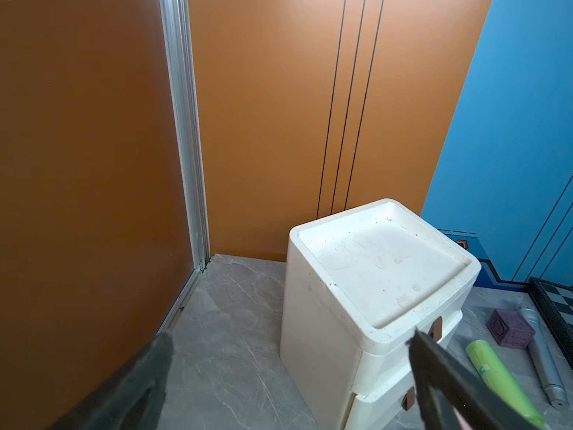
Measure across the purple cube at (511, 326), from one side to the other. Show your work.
True span: about 7.9 cm
Edge pixels: (496, 341), (522, 317)
Span in pixels = sqrt((522 - 496)^2 + (341 - 317)^2) = 35 px
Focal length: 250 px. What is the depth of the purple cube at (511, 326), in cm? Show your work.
Depth = focal length * true span / span in pixels = 250 * 7.9 / 35 = 56.4 cm
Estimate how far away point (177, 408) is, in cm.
41.4
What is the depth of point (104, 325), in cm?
40.1
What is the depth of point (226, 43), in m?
0.540
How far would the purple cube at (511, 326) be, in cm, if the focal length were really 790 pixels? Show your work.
Depth = focal length * true span / span in pixels = 790 * 7.9 / 35 = 178.3 cm
